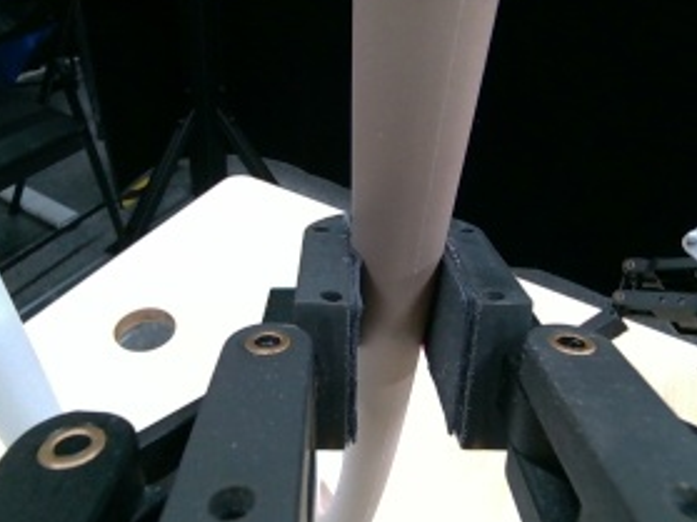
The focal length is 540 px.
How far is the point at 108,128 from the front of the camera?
4.583ft

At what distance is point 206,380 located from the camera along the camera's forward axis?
0.423 m

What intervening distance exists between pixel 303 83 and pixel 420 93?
146.0 centimetres

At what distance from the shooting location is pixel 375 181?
0.082m

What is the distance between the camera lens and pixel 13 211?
1.554m

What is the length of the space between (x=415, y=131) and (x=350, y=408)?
4.4 centimetres

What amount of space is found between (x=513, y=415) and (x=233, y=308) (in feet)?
1.394

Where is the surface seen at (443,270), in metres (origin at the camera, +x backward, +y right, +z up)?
(-0.095, 0.017, -0.002)

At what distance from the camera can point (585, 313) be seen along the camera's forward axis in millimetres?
533

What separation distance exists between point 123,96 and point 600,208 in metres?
1.209

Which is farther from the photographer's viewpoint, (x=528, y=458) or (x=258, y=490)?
(x=528, y=458)

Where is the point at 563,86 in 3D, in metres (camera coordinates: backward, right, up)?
(-1.141, 0.455, 0.370)

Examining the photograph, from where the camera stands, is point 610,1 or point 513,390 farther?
point 610,1

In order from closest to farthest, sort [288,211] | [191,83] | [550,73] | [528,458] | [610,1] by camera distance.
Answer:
[528,458], [288,211], [610,1], [550,73], [191,83]

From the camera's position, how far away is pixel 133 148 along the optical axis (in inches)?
59.30

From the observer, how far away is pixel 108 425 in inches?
2.42

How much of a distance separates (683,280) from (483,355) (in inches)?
11.60

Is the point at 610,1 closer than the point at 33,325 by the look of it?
No

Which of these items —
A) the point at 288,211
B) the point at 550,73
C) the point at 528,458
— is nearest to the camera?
the point at 528,458

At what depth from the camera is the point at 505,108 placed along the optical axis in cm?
122.6

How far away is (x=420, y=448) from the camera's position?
0.398 meters

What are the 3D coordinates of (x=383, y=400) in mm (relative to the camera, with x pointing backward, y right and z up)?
(-115, 7, -30)

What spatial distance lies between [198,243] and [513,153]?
935 millimetres
